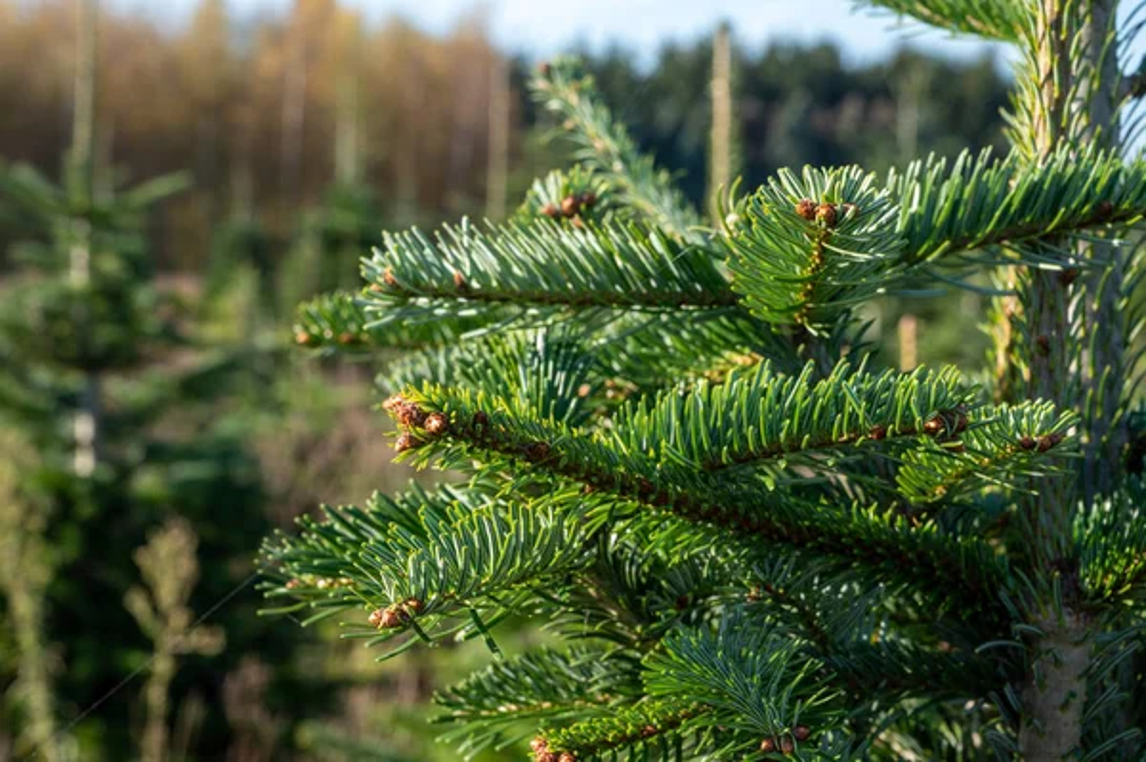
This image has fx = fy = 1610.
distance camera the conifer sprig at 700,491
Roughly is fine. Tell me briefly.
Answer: Somewhere near 31 inches.
